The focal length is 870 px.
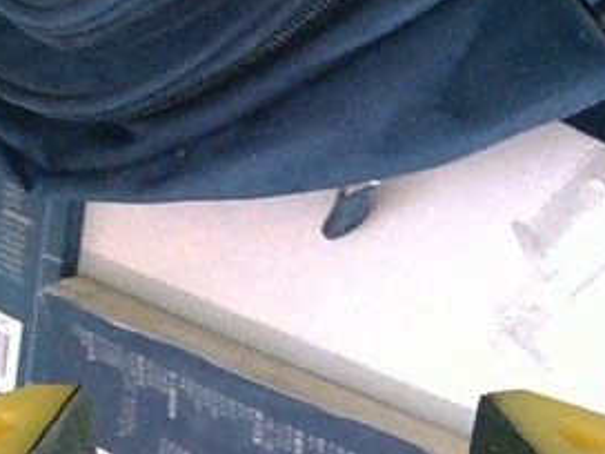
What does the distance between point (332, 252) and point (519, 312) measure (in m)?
0.06

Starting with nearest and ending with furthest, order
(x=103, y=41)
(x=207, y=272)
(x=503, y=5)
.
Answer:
1. (x=503, y=5)
2. (x=103, y=41)
3. (x=207, y=272)

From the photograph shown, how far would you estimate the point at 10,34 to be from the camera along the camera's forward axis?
0.22 m

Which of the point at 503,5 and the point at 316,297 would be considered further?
the point at 316,297

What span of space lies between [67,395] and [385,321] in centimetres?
16.4

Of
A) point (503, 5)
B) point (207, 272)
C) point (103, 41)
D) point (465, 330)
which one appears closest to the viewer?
point (503, 5)

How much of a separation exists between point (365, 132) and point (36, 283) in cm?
16.8

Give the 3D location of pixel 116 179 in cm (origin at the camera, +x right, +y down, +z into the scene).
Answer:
(-4.8, -1.3, 22.4)

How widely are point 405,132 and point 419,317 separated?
0.07 m

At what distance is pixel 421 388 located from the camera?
0.24m

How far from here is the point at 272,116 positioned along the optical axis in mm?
200

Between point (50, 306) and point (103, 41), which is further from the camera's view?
point (50, 306)

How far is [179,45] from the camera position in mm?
194

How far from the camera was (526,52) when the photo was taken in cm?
16.8

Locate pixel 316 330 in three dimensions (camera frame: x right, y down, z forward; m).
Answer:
(0.004, 0.029, 0.260)

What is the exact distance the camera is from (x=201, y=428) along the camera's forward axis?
0.902 feet

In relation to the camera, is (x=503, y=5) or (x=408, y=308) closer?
(x=503, y=5)

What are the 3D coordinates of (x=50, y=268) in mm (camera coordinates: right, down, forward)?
(-89, 14, 308)

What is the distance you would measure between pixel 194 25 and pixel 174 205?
0.336 ft

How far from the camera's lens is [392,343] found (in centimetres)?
24.7

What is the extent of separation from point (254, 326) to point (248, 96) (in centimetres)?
9.5

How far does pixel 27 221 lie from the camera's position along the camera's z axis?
0.31 meters

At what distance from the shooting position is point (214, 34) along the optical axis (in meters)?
0.19
